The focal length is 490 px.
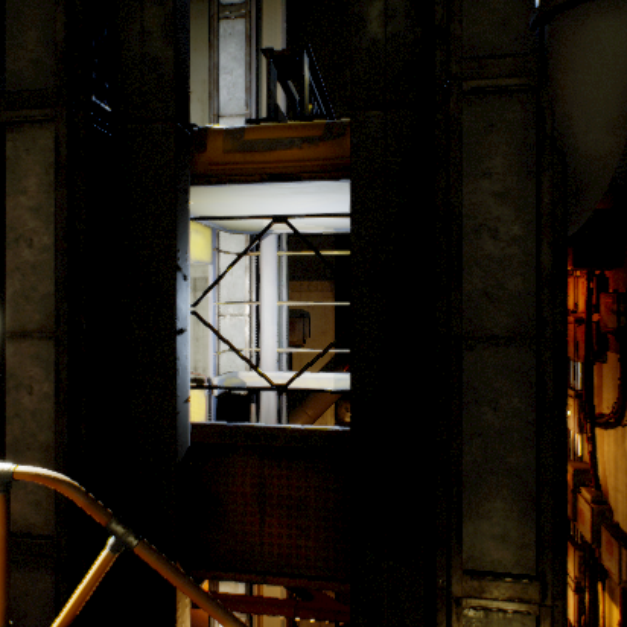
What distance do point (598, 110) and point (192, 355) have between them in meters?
8.88

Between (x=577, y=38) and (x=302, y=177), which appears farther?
(x=302, y=177)

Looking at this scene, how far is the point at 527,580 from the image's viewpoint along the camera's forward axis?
2803mm

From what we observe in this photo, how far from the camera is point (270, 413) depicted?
6.88 m

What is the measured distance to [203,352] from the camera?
10175mm

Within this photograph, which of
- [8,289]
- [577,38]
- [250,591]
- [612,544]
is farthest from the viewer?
[250,591]

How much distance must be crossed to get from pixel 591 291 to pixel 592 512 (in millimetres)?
3140

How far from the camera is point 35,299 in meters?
3.35

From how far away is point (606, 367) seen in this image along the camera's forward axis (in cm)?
702

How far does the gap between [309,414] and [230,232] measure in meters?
4.13

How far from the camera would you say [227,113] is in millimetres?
7260

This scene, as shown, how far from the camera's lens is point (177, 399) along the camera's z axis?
3551 mm

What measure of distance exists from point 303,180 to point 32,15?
214cm

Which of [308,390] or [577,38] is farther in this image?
[308,390]

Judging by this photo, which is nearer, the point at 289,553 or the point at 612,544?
the point at 289,553

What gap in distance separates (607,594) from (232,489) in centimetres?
643

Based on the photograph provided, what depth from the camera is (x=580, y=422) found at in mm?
7732

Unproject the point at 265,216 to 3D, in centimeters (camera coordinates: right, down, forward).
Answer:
(-37, -76, 380)

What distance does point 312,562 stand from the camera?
12.3ft

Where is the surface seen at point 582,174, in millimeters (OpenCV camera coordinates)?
(1568, -816, 2789)

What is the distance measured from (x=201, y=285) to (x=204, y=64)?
4574 mm

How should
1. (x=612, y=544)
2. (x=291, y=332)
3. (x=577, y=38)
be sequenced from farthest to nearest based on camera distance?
(x=291, y=332)
(x=612, y=544)
(x=577, y=38)

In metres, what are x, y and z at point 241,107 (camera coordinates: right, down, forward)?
(-1.08, -3.09, 7.22)
